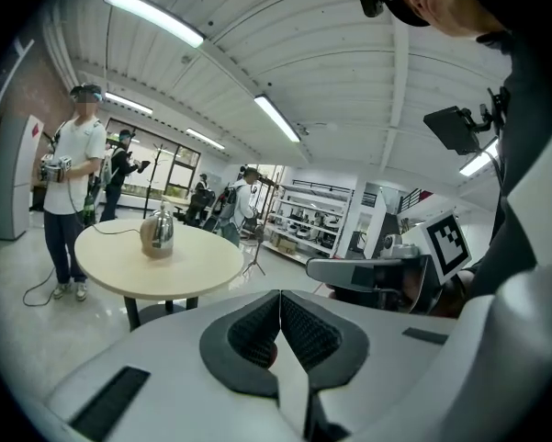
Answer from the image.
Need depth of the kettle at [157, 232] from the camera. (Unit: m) 0.53 metres.
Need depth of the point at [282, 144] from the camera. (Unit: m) 3.74 metres.
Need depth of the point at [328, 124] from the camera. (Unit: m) 1.90 metres.
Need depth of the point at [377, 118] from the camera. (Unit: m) 1.61 metres.
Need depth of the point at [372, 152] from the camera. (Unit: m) 2.56 metres.
